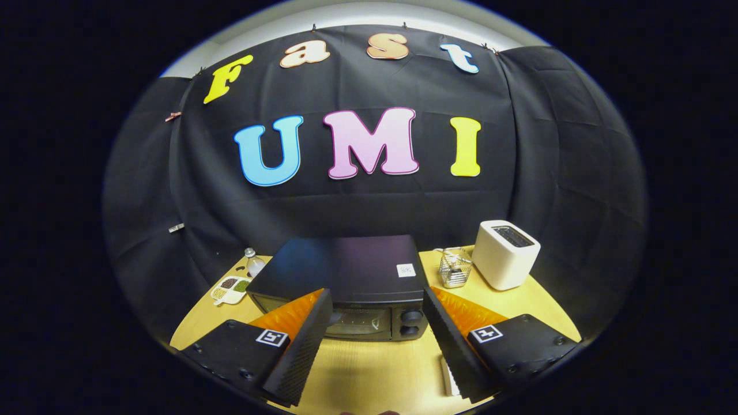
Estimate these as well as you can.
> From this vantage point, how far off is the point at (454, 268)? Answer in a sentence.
From the lens, the point at (454, 268) is about 488 mm away.
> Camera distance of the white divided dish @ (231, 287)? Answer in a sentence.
From the viewpoint of this photo, the white divided dish @ (231, 287) is 461 mm away.
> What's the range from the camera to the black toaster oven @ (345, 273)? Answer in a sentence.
The range from the camera to the black toaster oven @ (345, 273) is 304 mm.
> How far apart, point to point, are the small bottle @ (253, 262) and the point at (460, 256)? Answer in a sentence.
As the crow flies, the small bottle @ (253, 262) to the point at (460, 256) is 592 mm.
